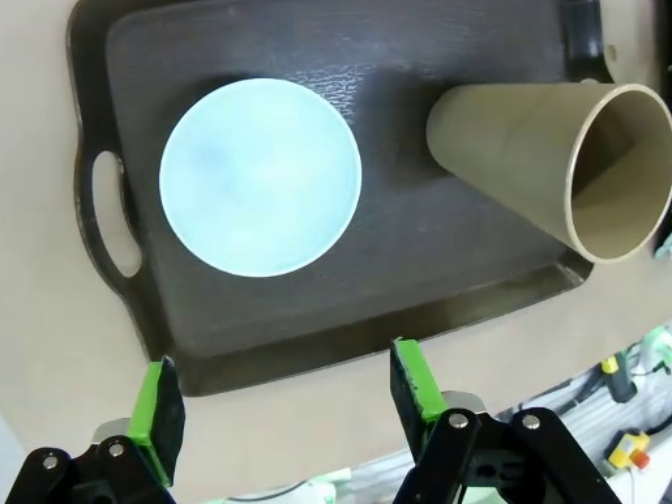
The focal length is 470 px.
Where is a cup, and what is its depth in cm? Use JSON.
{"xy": [559, 171], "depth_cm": 18.4}
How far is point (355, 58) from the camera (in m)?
0.309
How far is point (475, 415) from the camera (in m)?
0.100
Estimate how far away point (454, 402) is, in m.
0.108
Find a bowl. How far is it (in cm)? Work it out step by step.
Pixel: (261, 175)
Edges: (159, 178), (360, 178)
Size in the image = 360 − 159 = 201 px
Physical size ≈ 11.4 cm
Distance from the camera = focal length × physical size ÷ size in the image = 470 × 11.4 ÷ 201 = 26.7 cm
